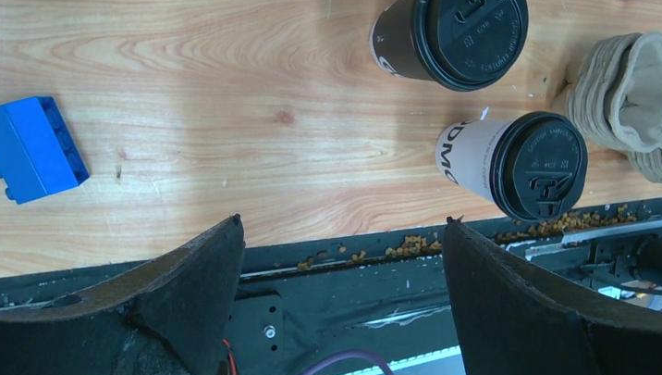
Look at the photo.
> Give me the range from the camera to the point at <448, 206>. No need to be exact. Spell it out.
forty-three centimetres
> Give the depth of the point at <610, 16> relative to the camera. No need to be exact. Spell it out.
forty-four centimetres
> Distance from camera to the point at <556, 117>: does it exceed 14 centimetres?
yes
> Report the point-to-point distance between the point at <135, 8> and the point at <128, 317>. No need to be exact. Spell it out.
thirty centimetres
> How far is the point at <128, 317> from me, looking through this camera? No need to be exact. Spell it out.
seven centimetres
> Is the point at <195, 179> less than 17 centimetres out from the lens?
no
> Not the pixel distance, the real one: how far is the point at <321, 250> from the point at <195, 179>? No need to be exact. Spell it out.
fourteen centimetres
> is the point at <321, 250> more distant from the lens than the point at <135, 8>
yes
